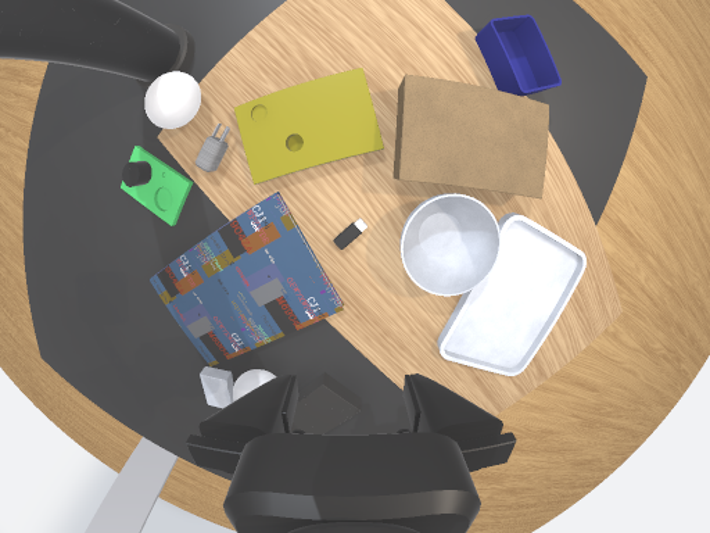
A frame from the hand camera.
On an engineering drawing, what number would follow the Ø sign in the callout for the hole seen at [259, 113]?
19 mm
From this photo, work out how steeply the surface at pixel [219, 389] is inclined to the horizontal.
1°
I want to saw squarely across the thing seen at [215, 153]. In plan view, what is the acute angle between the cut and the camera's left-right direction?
29°
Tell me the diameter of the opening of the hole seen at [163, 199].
31 mm
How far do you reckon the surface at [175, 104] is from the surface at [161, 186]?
116 mm
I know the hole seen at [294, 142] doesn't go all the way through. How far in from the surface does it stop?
12 mm
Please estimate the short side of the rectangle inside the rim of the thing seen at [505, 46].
54 mm
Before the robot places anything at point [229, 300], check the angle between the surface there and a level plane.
0°
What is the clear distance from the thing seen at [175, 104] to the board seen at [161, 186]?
50 mm
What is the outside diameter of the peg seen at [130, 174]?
31 mm
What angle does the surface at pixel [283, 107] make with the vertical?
90°
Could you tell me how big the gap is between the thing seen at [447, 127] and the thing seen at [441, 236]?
7 mm
